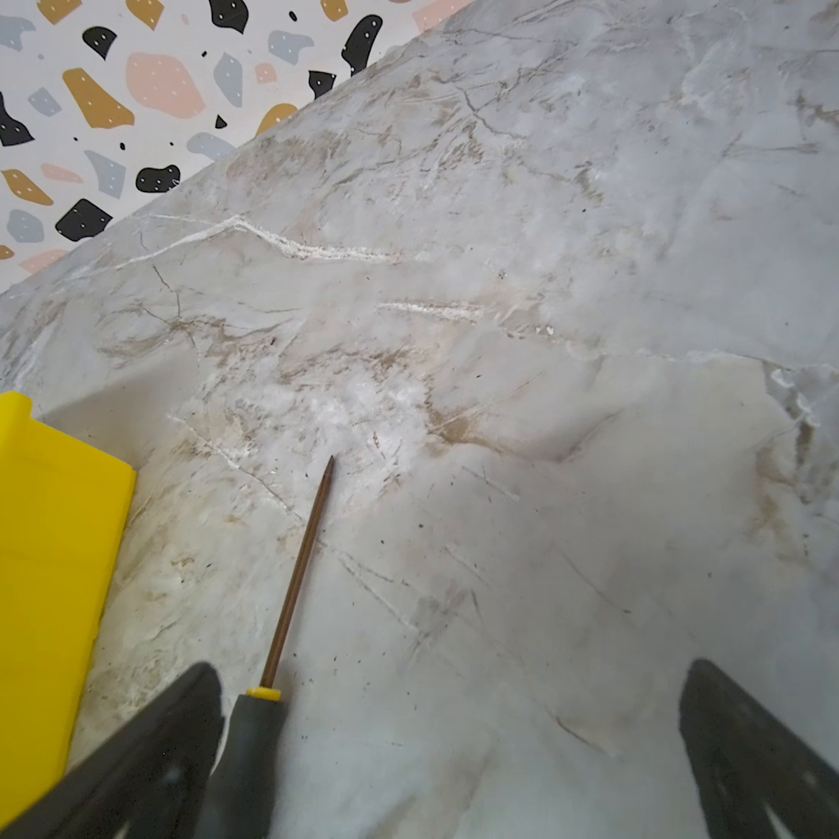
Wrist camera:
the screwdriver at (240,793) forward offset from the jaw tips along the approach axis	3.1 centimeters
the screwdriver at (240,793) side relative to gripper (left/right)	left
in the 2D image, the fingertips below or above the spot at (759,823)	above
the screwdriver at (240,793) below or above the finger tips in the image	below
